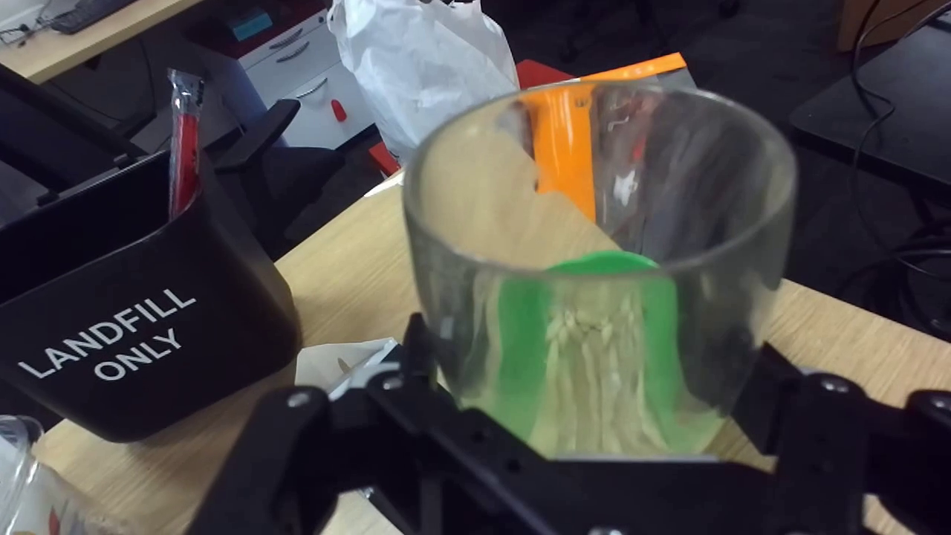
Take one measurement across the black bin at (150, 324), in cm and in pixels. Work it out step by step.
Physical span ≈ 18.7 cm
Edge pixels: (76, 194), (187, 414)
Span in pixels = sqrt((187 - 76)^2 + (414 - 194)^2) = 246 px
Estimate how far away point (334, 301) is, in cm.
49.5
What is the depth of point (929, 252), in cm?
36.7
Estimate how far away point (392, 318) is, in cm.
46.1
